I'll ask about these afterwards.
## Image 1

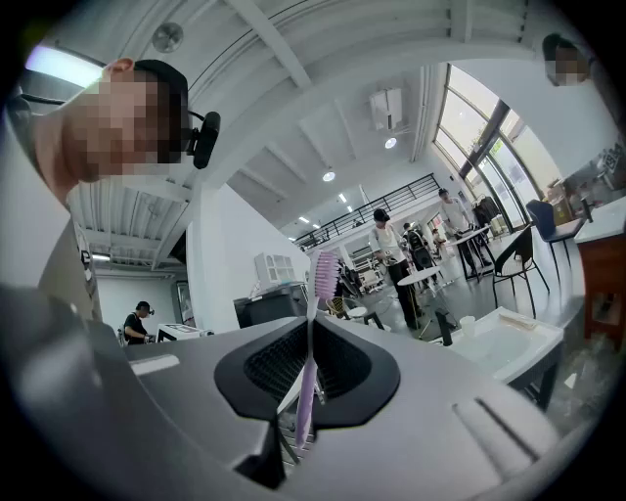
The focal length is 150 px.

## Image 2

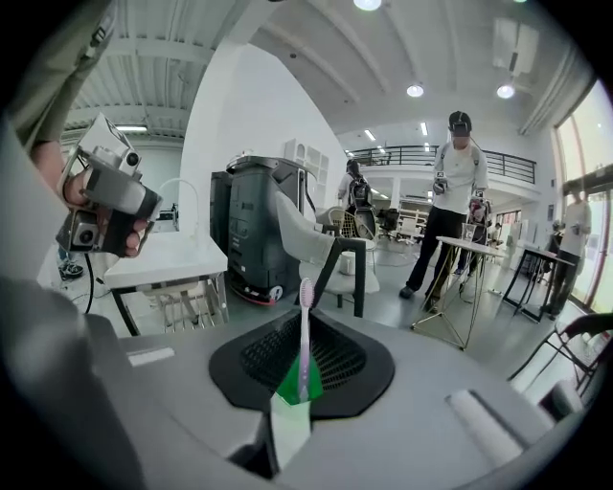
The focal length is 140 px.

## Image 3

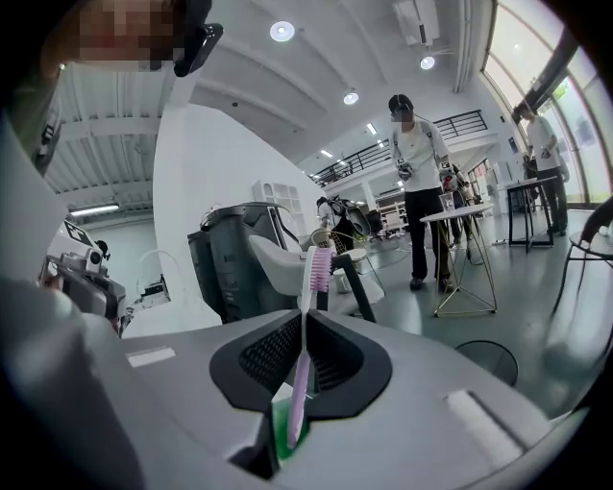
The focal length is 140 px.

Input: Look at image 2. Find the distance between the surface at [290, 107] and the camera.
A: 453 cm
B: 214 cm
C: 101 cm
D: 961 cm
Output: B
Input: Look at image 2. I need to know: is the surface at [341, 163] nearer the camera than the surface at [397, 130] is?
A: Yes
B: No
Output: A
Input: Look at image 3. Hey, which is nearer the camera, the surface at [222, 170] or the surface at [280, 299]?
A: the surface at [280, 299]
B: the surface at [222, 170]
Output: A
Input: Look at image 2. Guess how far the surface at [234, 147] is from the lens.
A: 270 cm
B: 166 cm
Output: B
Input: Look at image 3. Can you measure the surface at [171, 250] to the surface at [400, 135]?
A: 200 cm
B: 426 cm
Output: A
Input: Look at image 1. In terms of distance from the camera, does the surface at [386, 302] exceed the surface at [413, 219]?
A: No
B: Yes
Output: A
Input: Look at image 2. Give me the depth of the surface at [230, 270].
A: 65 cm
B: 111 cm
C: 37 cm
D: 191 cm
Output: B
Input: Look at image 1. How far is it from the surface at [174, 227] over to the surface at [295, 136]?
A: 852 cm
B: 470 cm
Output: B
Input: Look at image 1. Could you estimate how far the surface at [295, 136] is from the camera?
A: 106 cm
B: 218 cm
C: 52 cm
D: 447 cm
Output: D
